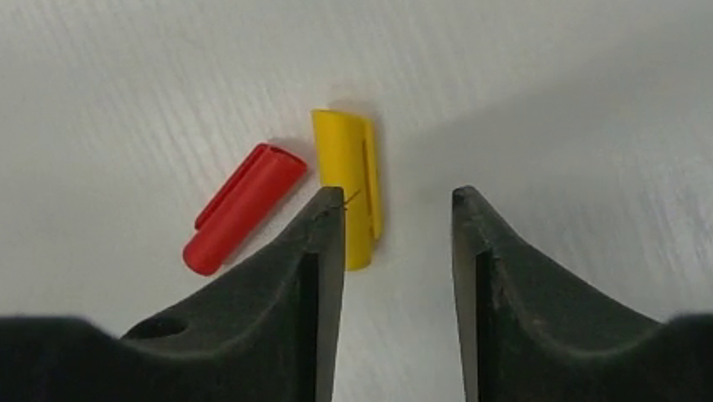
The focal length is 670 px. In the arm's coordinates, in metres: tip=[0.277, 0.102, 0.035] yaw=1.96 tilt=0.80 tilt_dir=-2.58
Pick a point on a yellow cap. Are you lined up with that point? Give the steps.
Yellow cap: at (344, 134)
Spot straight below the gripper: (413, 182)
Gap right in the image ~ -0.016 m
Gap up in the image ~ 0.014 m
Image right, in the arm's axes = (cos(yaw), sin(yaw)) = (cos(1.96), sin(1.96)) = (-0.379, 0.925)
Image up, in the arm's axes = (-sin(yaw), cos(yaw)) = (-0.925, -0.379)
Move = gap right * image right + gap up * image up = -0.016 * (-0.379, 0.925) + 0.014 * (-0.925, -0.379) = (-0.007, -0.020) m
Goal = tip + move = (0.277, 0.102) + (-0.007, -0.020) = (0.270, 0.082) m
Distance to move = sqrt((-0.007)**2 + (-0.020)**2) = 0.021 m
Lined up (within 0.02 m)? 0.021 >= 0.02, so no
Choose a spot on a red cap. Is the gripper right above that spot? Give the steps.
Red cap: at (268, 173)
Spot straight below the gripper: (413, 182)
Gap right in the image ~ -0.036 m
Gap up in the image ~ 0.004 m
Image right, in the arm's axes = (cos(yaw), sin(yaw)) = (cos(1.96), sin(1.96)) = (-0.379, 0.925)
Image up, in the arm's axes = (-sin(yaw), cos(yaw)) = (-0.925, -0.379)
Move = gap right * image right + gap up * image up = -0.036 * (-0.379, 0.925) + 0.004 * (-0.925, -0.379) = (0.010, -0.035) m
Goal = tip + move = (0.277, 0.102) + (0.010, -0.035) = (0.287, 0.067) m
Distance to move = sqrt(0.010**2 + (-0.035)**2) = 0.036 m
Lined up (within 0.02 m)? 0.036 >= 0.02, so no
